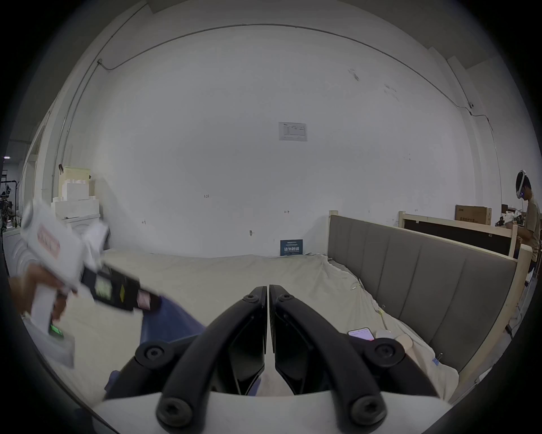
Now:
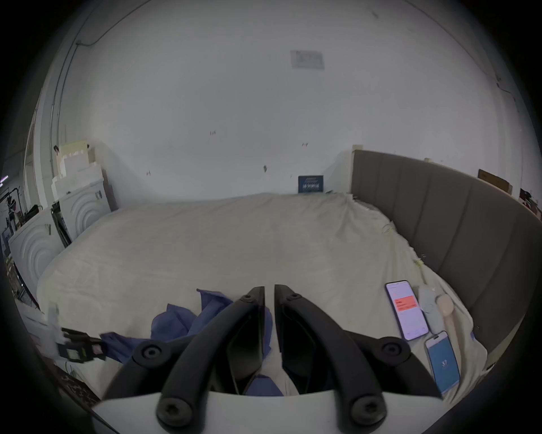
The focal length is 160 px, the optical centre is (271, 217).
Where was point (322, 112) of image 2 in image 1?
[302, 183]
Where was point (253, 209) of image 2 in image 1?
[239, 270]
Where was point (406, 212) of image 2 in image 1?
[371, 270]
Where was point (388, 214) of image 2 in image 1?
[356, 274]
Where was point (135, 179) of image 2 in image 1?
[130, 224]
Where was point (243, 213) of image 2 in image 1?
[230, 274]
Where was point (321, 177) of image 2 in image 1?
[301, 241]
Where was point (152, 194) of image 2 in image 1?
[145, 242]
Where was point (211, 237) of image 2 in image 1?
[202, 293]
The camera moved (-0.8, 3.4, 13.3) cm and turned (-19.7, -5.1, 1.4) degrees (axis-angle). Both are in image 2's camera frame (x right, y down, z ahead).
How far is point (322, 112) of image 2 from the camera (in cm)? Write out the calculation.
Same point in image 1: (302, 183)
Lens distortion: too large to triangulate
Depth by eye: about 87.6 cm
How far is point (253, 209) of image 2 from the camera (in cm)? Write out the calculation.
Same point in image 1: (239, 270)
Lens distortion: small
With the camera's turn undone = (239, 270) rotated by (19.7, 5.1, -1.4) degrees = (256, 213)
Disparity in y = 213 - 209 = 4 px, too small to triangulate
Depth by eye: about 83.1 cm
